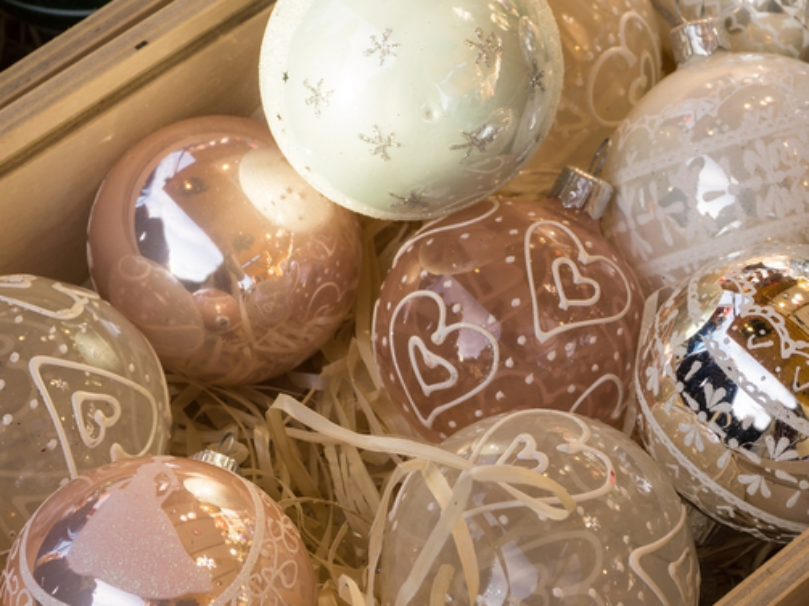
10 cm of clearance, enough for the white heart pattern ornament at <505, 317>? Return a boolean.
True
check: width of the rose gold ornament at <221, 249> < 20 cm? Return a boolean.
True
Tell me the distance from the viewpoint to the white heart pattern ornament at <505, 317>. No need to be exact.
54 cm or so.
